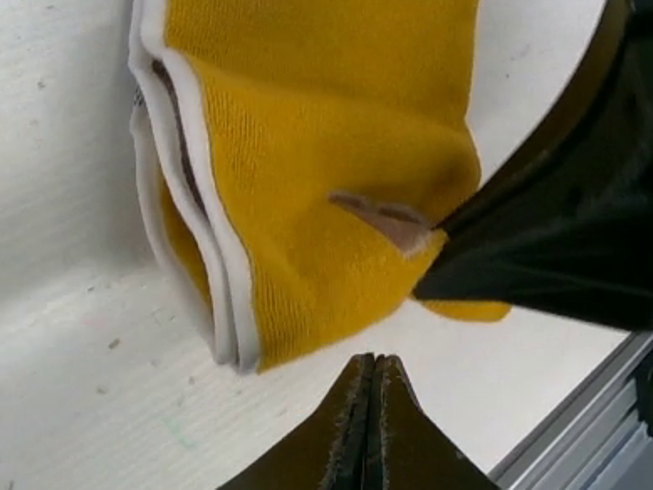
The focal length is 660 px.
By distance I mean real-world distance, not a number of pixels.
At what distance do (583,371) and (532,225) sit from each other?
0.26 meters

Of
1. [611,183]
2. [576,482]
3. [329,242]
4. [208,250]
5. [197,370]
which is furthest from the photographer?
[576,482]

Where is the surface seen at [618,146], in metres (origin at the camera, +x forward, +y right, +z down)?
(0.140, 0.066, -0.022)

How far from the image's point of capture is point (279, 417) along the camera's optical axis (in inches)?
10.29

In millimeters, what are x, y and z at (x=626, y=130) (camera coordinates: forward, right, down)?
(136, 66, -25)

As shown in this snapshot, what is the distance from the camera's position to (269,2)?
0.21 m

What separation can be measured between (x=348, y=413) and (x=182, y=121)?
9.7 centimetres

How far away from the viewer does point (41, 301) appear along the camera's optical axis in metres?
0.20

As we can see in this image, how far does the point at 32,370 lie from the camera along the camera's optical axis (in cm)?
20.3

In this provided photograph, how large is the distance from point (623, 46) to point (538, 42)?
0.17 metres

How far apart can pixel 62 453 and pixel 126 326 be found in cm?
4.4

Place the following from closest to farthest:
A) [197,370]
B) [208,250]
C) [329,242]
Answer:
[208,250] → [329,242] → [197,370]

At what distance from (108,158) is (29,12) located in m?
0.04

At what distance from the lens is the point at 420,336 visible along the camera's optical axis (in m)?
0.30

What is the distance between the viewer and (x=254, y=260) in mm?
164

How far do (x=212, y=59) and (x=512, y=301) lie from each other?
119 millimetres

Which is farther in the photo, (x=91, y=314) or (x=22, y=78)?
(x=91, y=314)

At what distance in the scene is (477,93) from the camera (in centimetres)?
28.5

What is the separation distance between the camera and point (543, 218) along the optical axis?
6.63 inches

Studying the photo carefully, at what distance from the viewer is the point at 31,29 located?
0.601 feet

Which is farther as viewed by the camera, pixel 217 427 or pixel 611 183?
pixel 217 427

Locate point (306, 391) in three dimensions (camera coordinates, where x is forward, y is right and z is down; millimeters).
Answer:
(266, -8, 59)

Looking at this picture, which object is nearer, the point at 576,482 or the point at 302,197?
the point at 302,197
